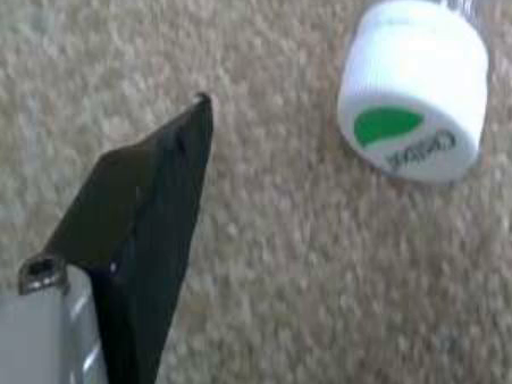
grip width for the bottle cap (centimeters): 3.0
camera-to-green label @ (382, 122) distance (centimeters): 11.7
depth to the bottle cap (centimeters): 10.9
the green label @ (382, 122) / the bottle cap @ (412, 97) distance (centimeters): 1.0
